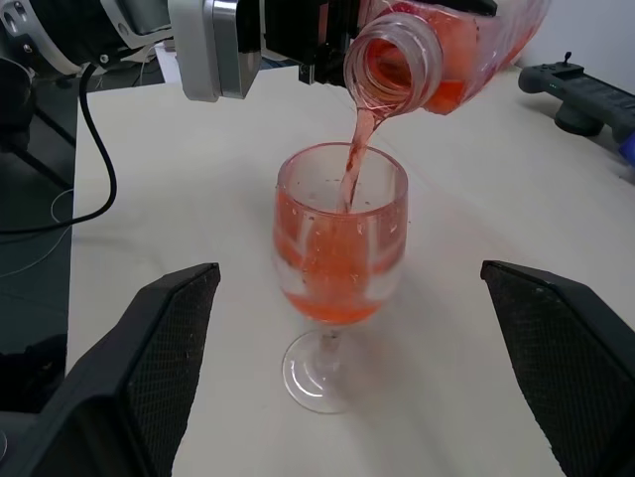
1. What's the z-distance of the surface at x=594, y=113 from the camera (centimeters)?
About 50.8cm
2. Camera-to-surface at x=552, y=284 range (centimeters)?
About 7.7cm
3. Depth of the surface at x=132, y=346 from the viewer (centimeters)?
About 6.2cm
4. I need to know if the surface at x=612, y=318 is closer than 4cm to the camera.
No
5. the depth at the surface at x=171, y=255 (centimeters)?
About 35.2cm
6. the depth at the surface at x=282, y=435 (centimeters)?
About 24.6cm
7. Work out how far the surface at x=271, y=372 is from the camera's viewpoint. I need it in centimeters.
About 27.6cm
